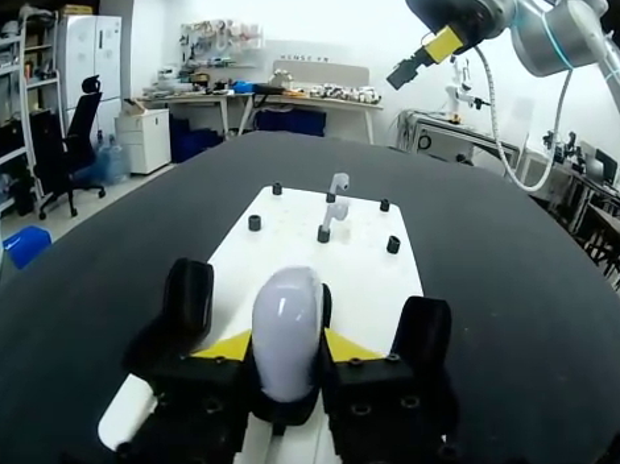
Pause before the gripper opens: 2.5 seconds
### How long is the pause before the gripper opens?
2.5 seconds

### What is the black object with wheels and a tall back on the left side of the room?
It is an office chair.

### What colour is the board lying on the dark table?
The board is white.

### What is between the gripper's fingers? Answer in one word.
Case

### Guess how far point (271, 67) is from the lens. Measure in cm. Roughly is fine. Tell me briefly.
The scene depth at point (271, 67) is 274 cm.

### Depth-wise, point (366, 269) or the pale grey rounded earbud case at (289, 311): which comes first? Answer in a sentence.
Of point (366, 269) and the pale grey rounded earbud case at (289, 311), the lower depth value goes to the pale grey rounded earbud case at (289, 311).

